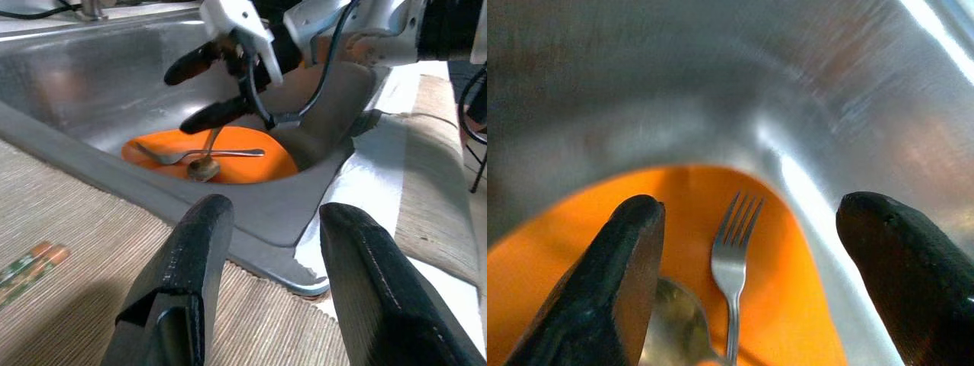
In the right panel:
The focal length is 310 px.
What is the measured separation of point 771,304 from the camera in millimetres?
184

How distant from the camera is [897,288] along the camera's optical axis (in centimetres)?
7.2

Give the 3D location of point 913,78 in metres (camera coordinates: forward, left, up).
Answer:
(0.207, -0.124, 0.069)

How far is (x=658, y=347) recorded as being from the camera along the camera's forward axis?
0.453ft

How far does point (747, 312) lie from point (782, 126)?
0.511 ft

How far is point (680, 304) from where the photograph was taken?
0.495 feet

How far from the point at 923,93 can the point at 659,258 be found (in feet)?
0.684

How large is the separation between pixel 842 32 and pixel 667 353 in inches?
8.72

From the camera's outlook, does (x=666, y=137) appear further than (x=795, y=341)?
Yes

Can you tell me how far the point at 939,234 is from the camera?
0.226 ft

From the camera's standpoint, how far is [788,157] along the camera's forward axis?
268 mm

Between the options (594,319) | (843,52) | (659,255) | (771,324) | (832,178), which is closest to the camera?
(594,319)

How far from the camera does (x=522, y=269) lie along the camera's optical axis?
0.402ft

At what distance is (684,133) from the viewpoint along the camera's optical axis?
0.773ft

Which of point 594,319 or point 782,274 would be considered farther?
point 782,274

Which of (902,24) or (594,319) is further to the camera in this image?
(902,24)

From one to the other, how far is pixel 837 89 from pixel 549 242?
0.218m

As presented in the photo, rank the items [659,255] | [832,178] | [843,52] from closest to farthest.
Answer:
[659,255] → [843,52] → [832,178]

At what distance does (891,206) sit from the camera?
0.081 m

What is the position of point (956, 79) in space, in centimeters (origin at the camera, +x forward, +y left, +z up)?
(19.3, -14.3, 6.4)

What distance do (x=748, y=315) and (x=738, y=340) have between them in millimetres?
15

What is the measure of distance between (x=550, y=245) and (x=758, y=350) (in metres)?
0.122

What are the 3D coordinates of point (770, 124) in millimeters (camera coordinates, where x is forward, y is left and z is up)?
(263, -34, 48)
